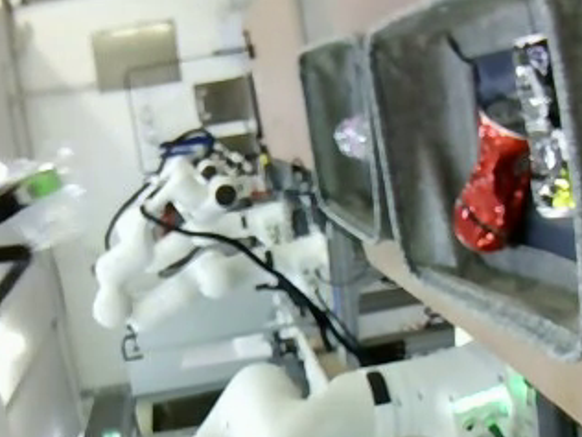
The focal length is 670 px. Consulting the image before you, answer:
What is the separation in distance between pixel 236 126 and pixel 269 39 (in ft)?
10.56

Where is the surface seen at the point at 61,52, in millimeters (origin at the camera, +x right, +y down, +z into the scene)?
(-1883, -1421, 5312)

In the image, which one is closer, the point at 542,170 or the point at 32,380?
the point at 542,170

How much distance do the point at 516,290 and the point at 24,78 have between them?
5501mm

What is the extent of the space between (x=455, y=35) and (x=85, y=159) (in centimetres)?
509.0

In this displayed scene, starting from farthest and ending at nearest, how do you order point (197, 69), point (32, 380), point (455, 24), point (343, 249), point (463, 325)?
point (197, 69)
point (32, 380)
point (343, 249)
point (463, 325)
point (455, 24)

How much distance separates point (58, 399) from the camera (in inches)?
189.04

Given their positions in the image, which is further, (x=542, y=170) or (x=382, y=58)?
(x=382, y=58)

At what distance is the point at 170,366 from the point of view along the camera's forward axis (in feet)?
13.79

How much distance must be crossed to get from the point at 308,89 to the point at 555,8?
634mm

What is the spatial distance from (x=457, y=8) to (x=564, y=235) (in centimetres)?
17.8

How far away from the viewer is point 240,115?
5383 millimetres

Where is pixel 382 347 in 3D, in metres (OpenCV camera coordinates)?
(0.290, 0.402, 2.087)

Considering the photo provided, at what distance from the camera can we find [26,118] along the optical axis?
5276 millimetres

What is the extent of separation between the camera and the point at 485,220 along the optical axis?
511 millimetres

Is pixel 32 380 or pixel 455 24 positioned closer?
pixel 455 24

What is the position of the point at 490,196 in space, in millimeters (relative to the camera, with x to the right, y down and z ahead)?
(151, -19, 498)

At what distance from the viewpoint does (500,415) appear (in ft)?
2.92

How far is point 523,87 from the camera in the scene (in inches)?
15.88

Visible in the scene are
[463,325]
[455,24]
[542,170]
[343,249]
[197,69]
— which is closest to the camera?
[542,170]

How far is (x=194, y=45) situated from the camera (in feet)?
17.71

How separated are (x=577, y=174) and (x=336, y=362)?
1932 mm

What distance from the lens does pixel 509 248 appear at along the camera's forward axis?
0.54 meters
